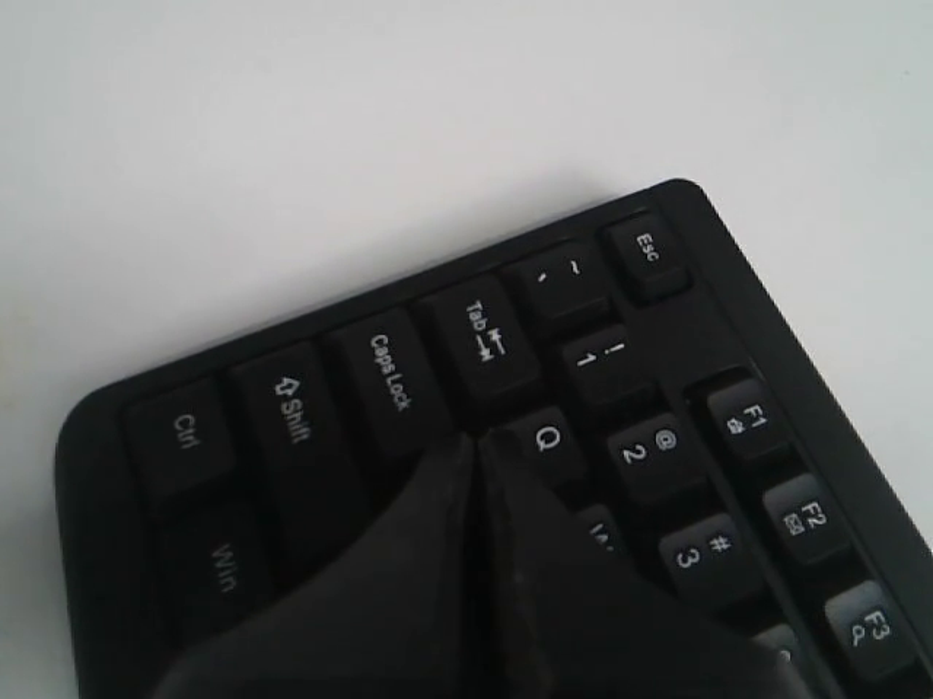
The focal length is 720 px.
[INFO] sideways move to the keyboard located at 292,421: left 3.3cm
